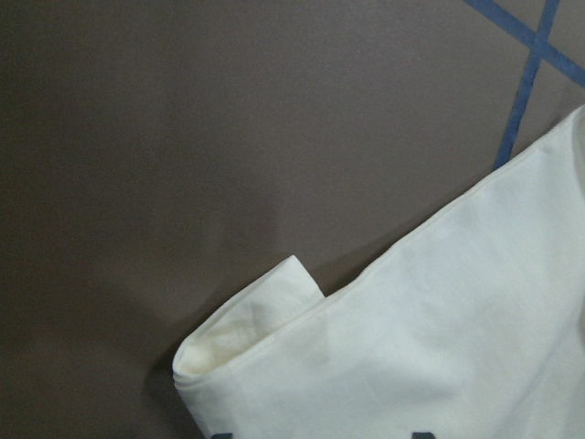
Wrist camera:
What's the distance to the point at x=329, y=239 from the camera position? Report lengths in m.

0.198 meters

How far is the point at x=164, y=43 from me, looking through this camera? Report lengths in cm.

16.4 centimeters

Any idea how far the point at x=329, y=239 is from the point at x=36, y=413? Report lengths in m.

0.136 meters

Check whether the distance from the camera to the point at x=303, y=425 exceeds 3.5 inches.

Yes

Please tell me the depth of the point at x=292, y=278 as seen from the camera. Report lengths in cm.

18.6 centimeters

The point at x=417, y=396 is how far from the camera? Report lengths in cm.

20.7 centimeters

